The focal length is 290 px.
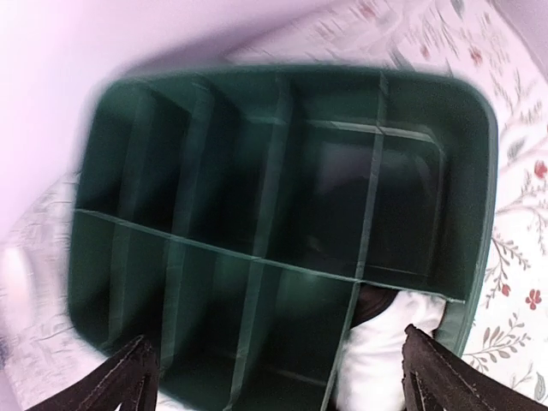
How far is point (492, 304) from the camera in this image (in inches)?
6.93

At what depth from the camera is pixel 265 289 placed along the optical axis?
190 mm

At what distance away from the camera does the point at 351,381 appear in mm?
153

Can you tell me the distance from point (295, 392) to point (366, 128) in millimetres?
214

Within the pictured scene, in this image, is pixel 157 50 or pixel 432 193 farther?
pixel 157 50

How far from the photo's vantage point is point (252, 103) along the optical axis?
0.716ft

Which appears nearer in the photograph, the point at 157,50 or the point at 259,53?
the point at 157,50

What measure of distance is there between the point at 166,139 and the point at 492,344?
32.5 centimetres

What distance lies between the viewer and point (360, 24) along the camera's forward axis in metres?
0.228

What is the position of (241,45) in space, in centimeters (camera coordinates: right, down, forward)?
(-3.5, -16.1, 26.8)

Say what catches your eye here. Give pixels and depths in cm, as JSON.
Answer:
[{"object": "underwear", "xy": [385, 360], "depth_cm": 14.6}]

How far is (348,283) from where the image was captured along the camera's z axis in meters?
0.214

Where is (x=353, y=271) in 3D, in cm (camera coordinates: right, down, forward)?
(4.4, 3.8, 16.0)

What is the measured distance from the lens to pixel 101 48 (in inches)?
7.90

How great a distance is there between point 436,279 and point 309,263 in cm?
9.3

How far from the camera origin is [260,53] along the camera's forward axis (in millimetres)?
260

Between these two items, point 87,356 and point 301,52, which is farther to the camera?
point 87,356

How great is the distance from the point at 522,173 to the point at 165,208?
30.7 centimetres
